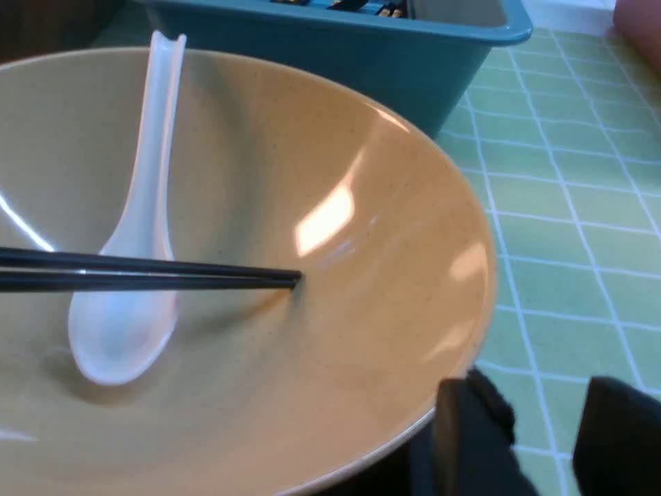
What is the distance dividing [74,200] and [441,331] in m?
0.169

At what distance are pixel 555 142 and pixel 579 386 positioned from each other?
0.699 ft

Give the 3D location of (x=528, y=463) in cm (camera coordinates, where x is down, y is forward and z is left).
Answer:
(8.5, 24.9, -7.8)

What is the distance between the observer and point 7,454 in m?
0.178

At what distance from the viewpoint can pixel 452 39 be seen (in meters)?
0.327

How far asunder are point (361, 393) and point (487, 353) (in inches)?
4.55

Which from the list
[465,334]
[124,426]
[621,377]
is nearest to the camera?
[465,334]

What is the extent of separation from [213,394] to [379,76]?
0.209 metres

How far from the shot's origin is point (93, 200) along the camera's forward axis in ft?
0.878

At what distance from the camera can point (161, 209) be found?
26.0 centimetres

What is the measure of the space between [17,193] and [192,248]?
74 mm

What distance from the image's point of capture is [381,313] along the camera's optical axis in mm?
220

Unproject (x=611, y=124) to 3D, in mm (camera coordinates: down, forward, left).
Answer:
(-91, 473, -206)

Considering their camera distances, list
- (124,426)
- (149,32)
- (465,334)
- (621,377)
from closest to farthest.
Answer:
(465,334), (124,426), (621,377), (149,32)

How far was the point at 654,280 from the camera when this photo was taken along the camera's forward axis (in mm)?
344

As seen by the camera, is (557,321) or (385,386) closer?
(385,386)

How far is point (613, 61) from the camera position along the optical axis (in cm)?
55.9

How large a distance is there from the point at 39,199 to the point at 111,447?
0.374 feet

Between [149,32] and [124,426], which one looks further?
[149,32]

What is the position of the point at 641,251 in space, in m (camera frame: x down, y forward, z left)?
(0.002, 0.362, -0.175)

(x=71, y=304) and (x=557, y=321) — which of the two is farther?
(x=557, y=321)

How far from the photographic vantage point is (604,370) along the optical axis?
291 mm

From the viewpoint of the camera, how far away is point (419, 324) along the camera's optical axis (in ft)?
0.657
